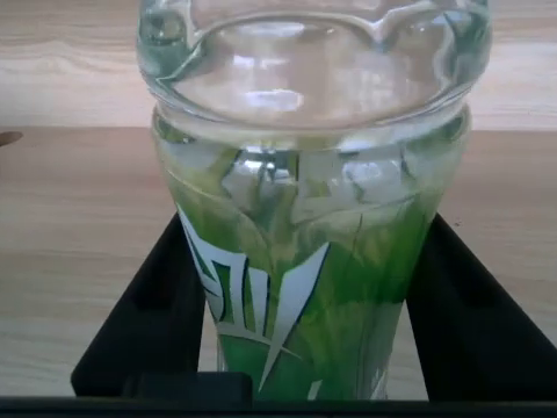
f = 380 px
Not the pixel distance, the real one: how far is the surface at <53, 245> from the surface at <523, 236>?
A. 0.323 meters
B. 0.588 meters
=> A
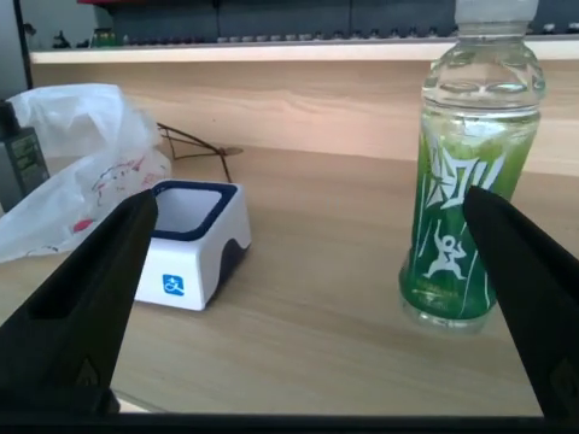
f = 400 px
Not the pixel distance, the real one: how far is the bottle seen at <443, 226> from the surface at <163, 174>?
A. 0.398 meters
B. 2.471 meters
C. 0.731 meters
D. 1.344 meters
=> A
